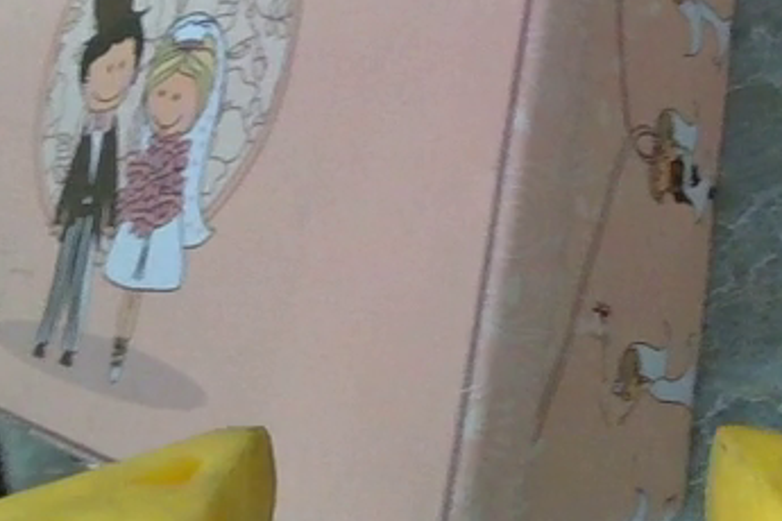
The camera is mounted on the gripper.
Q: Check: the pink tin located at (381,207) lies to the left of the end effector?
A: Yes.
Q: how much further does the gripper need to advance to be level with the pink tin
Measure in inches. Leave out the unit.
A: 3.1
